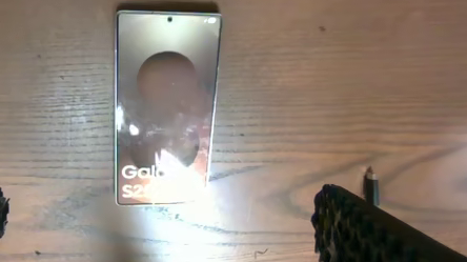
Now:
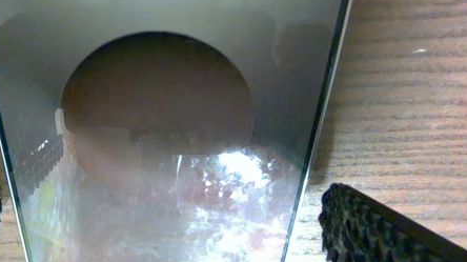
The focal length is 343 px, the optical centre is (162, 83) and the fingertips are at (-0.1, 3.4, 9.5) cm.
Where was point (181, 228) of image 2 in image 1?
[174, 121]
